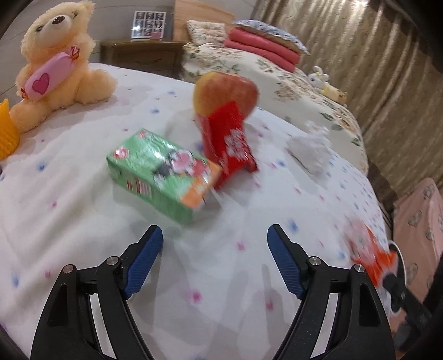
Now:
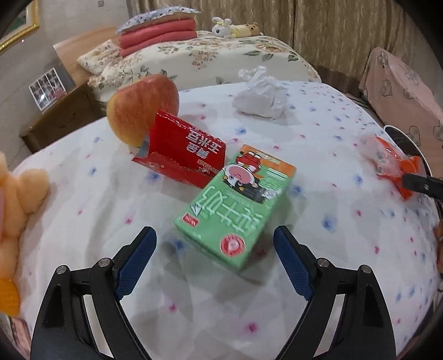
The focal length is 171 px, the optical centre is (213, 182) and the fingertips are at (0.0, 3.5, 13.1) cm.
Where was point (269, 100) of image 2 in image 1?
[315, 156]
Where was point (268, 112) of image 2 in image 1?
[308, 164]
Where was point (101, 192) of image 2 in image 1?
[152, 129]
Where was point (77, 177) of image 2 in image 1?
[138, 106]
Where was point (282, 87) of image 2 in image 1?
[330, 154]
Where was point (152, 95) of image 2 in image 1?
[240, 93]
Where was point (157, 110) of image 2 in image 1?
[233, 105]
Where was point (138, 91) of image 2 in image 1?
[232, 82]
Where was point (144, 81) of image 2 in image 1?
[239, 78]
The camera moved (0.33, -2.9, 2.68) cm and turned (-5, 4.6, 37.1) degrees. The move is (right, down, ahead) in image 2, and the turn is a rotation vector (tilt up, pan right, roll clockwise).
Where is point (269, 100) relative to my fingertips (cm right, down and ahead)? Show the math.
Match in image 1: (315, 156)
Lens distortion: too large to triangulate
Estimated depth: about 18.3 cm
Right of the camera: about 6.8 cm
Down from the camera: about -9.8 cm
From the fingertips = (right, down, depth) - fingertips = (6.8, -9.8, 18.3) - (0.0, 3.5, 13.1) = (6.8, -13.3, 5.2) cm
Between the fingers? no
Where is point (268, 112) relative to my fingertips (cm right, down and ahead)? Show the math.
Match in image 1: (308, 164)
Lens distortion: too large to triangulate
Estimated depth: about 19.8 cm
Right of the camera: about 7.0 cm
Down from the camera: about -8.8 cm
From the fingertips = (right, down, depth) - fingertips = (7.0, -8.8, 19.8) - (0.0, 3.5, 13.1) = (7.0, -12.3, 6.7) cm
Between the fingers? no
